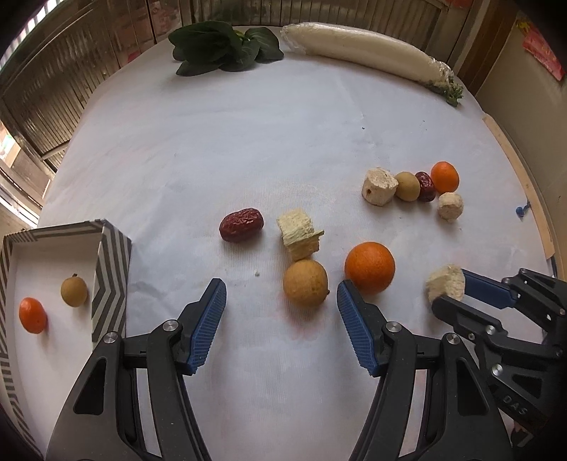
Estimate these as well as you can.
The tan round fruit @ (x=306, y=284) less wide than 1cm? no
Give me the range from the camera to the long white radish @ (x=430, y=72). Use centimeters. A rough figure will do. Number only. 23
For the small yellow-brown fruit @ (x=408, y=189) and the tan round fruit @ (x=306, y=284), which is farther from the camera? small yellow-brown fruit
